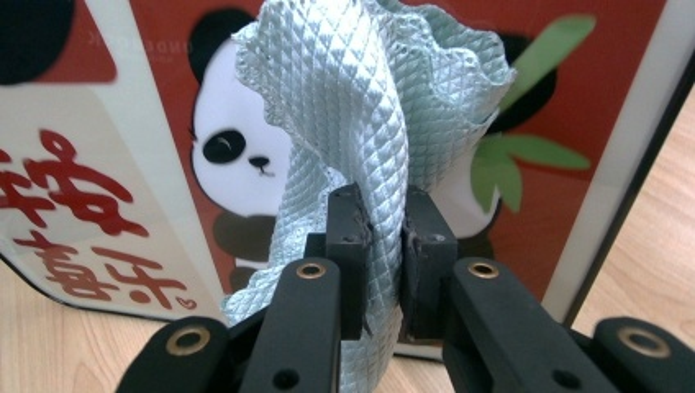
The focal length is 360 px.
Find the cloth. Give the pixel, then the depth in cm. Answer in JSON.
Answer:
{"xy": [369, 105], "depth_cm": 7.7}

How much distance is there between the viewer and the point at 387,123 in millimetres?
78

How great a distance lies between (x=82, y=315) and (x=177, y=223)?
0.486ft

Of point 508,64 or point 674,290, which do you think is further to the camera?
point 674,290

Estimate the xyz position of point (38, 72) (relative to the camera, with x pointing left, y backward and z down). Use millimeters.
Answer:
(101, -116, -41)

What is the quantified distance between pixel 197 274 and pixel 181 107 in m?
0.091

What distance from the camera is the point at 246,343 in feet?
0.211

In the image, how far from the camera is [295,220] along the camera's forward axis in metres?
0.112

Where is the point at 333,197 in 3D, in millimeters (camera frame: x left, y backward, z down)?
(3, -92, 0)

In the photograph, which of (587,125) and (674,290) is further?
(674,290)

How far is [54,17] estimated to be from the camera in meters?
0.102

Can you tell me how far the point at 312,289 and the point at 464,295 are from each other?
0.028m

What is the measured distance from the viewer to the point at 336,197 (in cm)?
9.2

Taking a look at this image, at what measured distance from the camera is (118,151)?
0.131 metres

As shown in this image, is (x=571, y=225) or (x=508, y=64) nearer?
(x=508, y=64)

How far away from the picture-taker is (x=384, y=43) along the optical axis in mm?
77

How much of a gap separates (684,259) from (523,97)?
17.3 centimetres

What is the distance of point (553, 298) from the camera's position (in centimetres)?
13.2
